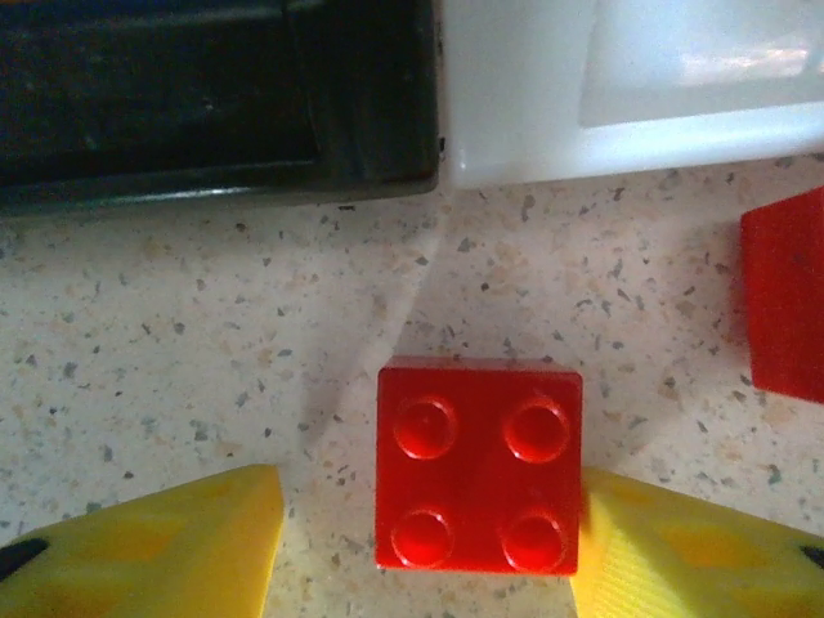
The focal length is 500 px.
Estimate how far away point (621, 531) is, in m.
0.067
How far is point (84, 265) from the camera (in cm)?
10.0
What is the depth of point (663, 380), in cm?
9.4
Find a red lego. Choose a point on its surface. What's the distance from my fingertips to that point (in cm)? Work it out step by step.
Where the fingertips would meet: pixel (418, 492), depth ≈ 9.3 cm
Red lego: pixel (479, 488), depth ≈ 7.4 cm
Forward = object depth − fingertip depth = 7.4 − 9.3 = -1.9 cm
Right of the fingertips ≈ 0.9 cm
Down from the fingertips ≈ -0.8 cm
Total distance = √(forward² + right² + down²) = √((-1.9)² + 0.9² + (-0.8)²) = 2.2 cm
